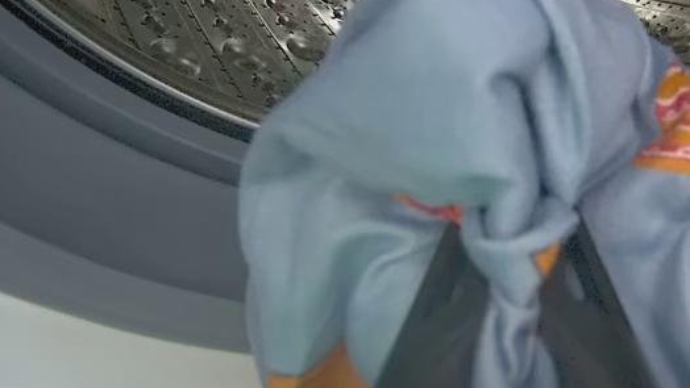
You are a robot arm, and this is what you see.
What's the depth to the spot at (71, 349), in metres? Approximately 0.223 metres.
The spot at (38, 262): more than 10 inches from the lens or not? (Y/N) N.
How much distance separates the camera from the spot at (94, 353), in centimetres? Approximately 22.4 centimetres.
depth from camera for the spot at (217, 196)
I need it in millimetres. Approximately 238 millimetres.
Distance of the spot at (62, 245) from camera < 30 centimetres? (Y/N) Y.
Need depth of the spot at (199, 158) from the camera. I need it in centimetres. Approximately 24.5 centimetres.
